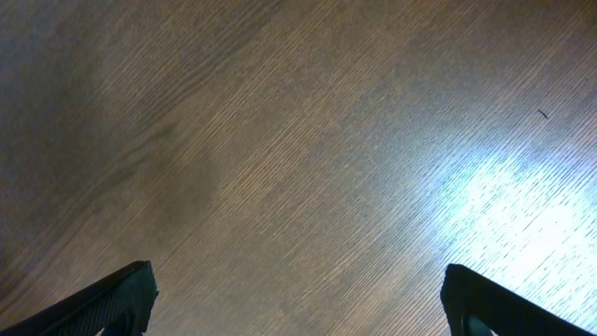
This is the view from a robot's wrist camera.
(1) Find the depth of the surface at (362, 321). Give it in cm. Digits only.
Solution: 25.8
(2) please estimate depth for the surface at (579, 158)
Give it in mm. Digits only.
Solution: 247
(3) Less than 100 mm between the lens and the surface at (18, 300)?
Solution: No
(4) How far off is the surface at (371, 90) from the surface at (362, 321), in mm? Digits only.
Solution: 197
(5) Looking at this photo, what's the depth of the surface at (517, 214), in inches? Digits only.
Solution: 9.8
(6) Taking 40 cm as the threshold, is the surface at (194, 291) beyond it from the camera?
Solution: No
